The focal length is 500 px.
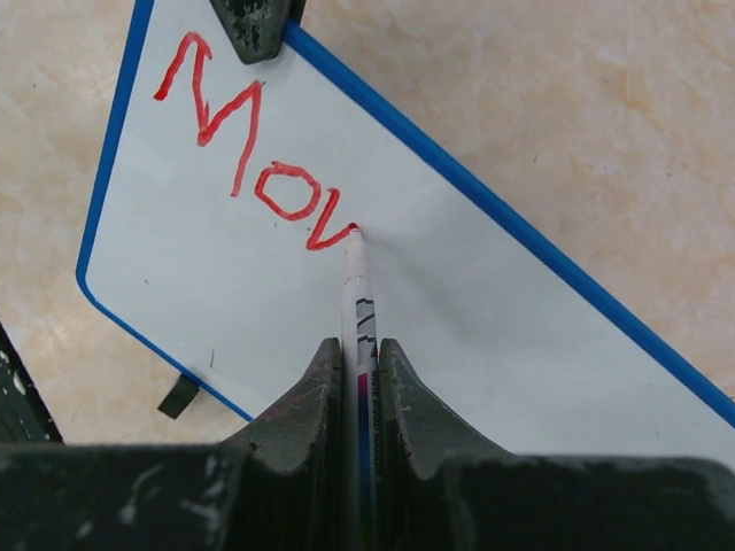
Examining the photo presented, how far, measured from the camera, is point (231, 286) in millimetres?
231

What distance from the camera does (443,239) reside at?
0.553 ft

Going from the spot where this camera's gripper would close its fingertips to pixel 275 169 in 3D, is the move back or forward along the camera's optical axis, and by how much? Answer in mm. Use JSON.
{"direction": "forward", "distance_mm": 33}

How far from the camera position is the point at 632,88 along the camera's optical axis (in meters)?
0.367

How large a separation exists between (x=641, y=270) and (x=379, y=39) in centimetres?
25.4

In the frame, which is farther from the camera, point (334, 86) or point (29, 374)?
point (29, 374)

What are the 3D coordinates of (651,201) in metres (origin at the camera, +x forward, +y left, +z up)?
(0.369, -0.215, 0.056)

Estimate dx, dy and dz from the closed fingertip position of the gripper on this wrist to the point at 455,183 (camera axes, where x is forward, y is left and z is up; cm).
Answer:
(0.5, -2.8, 5.0)

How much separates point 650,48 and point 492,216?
0.316 meters

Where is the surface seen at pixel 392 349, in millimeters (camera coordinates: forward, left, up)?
(125, -6, -19)

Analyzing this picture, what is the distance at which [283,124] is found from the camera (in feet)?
0.554

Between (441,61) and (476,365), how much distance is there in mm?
236

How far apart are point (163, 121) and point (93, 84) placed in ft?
0.529

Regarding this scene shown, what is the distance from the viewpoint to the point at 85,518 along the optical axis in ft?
0.104

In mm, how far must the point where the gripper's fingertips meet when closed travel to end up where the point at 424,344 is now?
59

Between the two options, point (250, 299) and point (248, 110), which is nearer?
point (248, 110)

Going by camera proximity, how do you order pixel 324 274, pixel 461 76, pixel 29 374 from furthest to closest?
pixel 461 76 > pixel 29 374 > pixel 324 274

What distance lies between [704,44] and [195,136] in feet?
1.310

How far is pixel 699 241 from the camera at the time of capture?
1.230ft

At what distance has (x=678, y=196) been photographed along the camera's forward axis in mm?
372

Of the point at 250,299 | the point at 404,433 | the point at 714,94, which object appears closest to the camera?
the point at 404,433

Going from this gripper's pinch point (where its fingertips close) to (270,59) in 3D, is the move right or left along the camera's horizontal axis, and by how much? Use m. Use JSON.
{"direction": "left", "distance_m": 0.029}

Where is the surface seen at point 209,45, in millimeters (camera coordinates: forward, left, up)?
(162, 51, 75)

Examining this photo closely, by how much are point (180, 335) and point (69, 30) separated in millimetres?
204

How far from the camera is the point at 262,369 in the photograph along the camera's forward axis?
0.257 meters

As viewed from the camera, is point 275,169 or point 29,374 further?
point 29,374

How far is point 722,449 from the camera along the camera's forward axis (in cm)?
17.8
